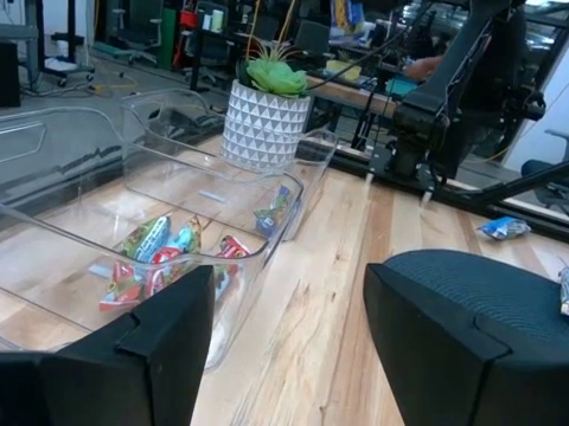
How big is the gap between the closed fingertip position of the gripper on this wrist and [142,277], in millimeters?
181

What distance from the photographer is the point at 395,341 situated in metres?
0.09

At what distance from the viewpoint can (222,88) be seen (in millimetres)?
4907

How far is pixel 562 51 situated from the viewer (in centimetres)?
346.3

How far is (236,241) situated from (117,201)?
173 mm

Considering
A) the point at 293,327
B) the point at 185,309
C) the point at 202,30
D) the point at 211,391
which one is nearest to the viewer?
the point at 185,309

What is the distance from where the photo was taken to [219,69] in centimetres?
480.5

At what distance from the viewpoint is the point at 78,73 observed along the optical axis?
3.75 meters

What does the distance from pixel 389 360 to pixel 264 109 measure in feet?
1.78

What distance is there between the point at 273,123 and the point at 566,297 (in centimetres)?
44.2

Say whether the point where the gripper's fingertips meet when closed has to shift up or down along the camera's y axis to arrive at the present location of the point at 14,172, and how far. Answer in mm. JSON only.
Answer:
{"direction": "up", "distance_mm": 57}

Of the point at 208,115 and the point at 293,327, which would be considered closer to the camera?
the point at 293,327

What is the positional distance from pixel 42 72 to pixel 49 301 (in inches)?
160.83

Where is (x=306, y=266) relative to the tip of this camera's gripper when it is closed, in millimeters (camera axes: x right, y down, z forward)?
(21, 39, 313)

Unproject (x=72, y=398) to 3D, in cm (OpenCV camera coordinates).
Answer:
(-2.2, 1.9, 3.8)

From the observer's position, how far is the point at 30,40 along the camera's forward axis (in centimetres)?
318.7

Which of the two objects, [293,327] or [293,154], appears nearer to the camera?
[293,327]

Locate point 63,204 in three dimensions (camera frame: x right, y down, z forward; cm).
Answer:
(-23.8, -1.0, 39.6)

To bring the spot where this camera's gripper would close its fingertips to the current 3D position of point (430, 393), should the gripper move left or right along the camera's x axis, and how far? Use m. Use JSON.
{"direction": "right", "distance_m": 0.026}

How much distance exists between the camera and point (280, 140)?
63.0 cm

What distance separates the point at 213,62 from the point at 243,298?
5.00m

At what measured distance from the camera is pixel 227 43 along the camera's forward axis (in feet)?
15.21

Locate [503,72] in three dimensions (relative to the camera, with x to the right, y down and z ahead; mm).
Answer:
(363, -234, 664)

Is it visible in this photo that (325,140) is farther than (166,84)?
No

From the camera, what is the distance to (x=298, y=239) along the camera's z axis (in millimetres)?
472

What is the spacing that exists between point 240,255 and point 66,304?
149 millimetres

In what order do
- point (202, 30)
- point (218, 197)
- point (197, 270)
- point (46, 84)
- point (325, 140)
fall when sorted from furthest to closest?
1. point (202, 30)
2. point (46, 84)
3. point (325, 140)
4. point (218, 197)
5. point (197, 270)
